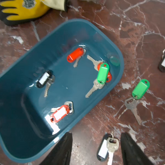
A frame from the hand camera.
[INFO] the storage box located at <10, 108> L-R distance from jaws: 0.18 m left.
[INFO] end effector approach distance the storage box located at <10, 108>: 0.09 m.
